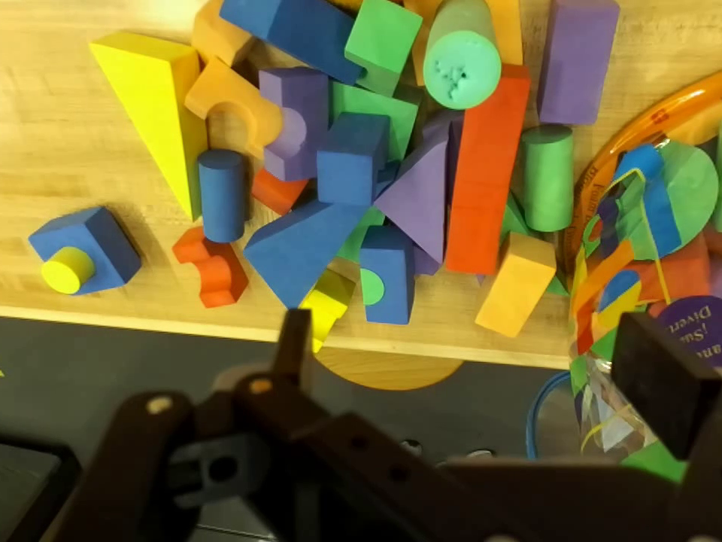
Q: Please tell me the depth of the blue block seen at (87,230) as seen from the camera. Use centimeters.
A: It's 53 centimeters away.
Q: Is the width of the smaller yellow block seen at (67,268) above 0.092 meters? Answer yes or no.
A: No.
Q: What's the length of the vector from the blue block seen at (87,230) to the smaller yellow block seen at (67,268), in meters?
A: Roughly 0.04 meters.
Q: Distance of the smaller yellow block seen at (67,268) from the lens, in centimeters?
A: 53 centimeters.
